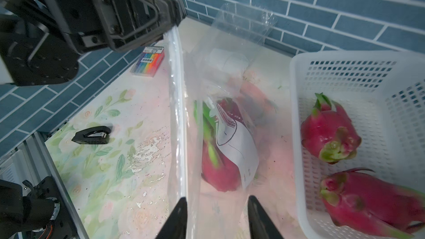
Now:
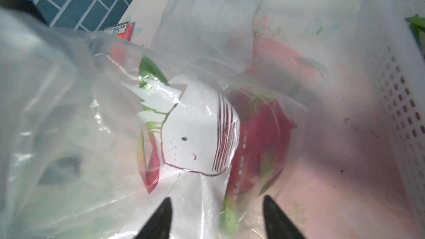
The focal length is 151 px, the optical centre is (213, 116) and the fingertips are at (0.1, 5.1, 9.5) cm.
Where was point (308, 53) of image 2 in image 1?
[271, 98]
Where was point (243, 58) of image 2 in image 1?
[234, 91]
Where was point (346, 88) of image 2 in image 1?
[284, 120]
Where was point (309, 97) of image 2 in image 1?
[267, 121]
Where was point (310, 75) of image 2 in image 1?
[270, 110]
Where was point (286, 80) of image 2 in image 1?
[257, 110]
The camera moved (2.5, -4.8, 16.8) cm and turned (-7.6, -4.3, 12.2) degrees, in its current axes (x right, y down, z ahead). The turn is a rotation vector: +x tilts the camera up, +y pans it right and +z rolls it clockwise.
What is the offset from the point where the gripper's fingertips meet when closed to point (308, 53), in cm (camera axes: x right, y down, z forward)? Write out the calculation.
In image 1: (271, 98)
Lens distortion: small
With the camera's turn undone = (271, 98) rotated by (7.6, 4.3, -12.2) degrees = (279, 62)
Shift in x = 279 - 308 = -29 px
Pixels from centre = 279 - 213 = 66 px
Depth = (focal length * move right - pixels from centre * move ahead) / shift = (151 * 2.5 - 66 * 16.8) / (-29) = (377.5 - 1108.8) / (-29) = -731.3 / (-29) = 25.2 cm
Right of the camera ~ 16.0 cm
Down from the camera ~ -9.9 cm
From the fingertips = (right, down, depth) - fingertips = (16.0, -9.9, 25.2) - (0.1, 5.1, 9.5) = (15.9, -15.0, 15.7) cm
Between the fingers? no
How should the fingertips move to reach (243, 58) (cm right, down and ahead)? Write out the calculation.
In image 1: (234, 91)
Lens distortion: small
With the camera's turn undone = (234, 91) rotated by (7.6, 4.3, -12.2) degrees = (238, 64)
Shift in y = 64 - 58 = 6 px, too small to triangulate
Depth ~ 28.3 cm
Right of the camera ~ 5.6 cm
Down from the camera ~ -10.3 cm
From the fingertips = (right, down, depth) - fingertips = (5.6, -10.3, 28.3) - (0.1, 5.1, 9.5) = (5.5, -15.4, 18.8) cm
Between the fingers? no
